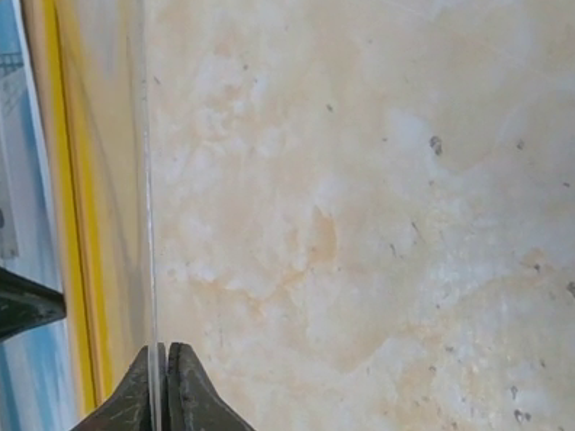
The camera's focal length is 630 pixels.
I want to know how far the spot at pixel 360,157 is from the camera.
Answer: about 22.1cm
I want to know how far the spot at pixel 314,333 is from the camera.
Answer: about 24.6cm
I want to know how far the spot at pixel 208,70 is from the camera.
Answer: about 27.6cm
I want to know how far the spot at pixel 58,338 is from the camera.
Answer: about 43.0cm
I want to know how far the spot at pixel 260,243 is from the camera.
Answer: about 26.4cm
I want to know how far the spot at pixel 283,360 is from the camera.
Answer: about 26.1cm
